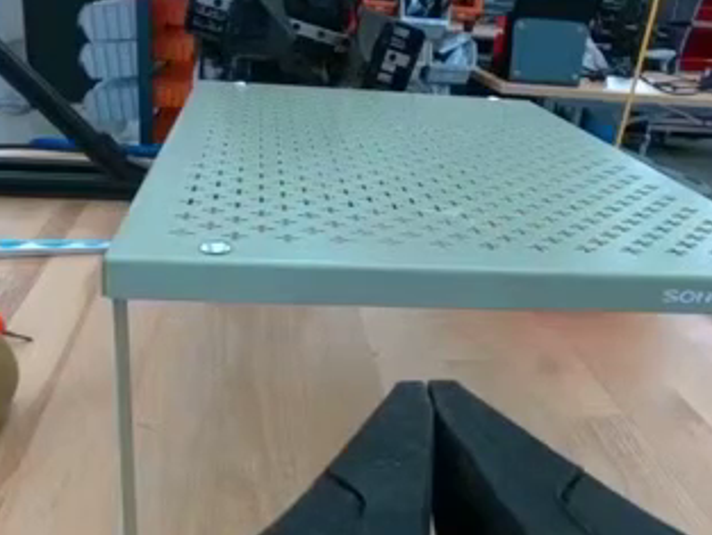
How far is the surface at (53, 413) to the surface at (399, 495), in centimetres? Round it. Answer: 36 centimetres
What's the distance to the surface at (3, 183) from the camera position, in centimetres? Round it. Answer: 70 centimetres
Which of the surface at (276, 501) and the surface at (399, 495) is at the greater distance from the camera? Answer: the surface at (276, 501)
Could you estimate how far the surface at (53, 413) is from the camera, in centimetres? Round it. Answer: 39 centimetres
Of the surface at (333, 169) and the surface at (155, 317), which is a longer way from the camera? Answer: the surface at (155, 317)
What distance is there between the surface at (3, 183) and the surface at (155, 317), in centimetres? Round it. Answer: 31 centimetres
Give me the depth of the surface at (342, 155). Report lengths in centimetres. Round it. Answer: 33 centimetres
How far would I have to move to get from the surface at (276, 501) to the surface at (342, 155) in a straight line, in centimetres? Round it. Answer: 16 centimetres
